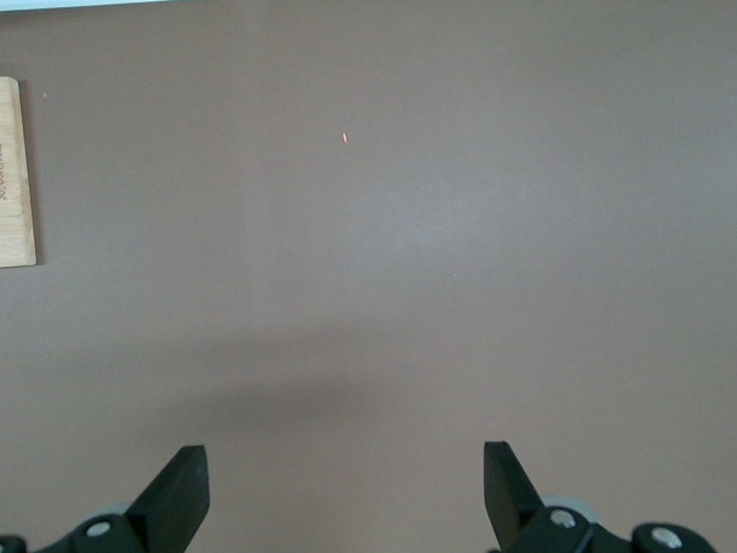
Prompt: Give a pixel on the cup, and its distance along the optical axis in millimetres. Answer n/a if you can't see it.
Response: n/a

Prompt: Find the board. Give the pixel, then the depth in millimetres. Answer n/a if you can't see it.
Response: x=9, y=170, 600 millimeters

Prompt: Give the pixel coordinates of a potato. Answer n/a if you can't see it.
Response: n/a

